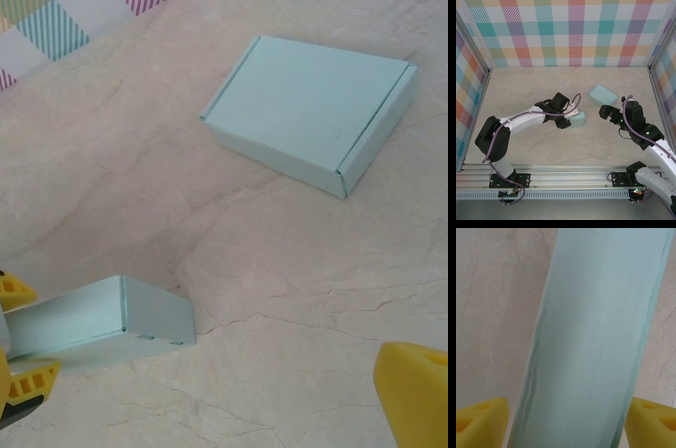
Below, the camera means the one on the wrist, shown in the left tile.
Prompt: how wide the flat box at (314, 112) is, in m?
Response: Probably around 0.154 m.

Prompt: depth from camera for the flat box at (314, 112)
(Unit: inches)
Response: It's roughly 11.8 in from the lens.

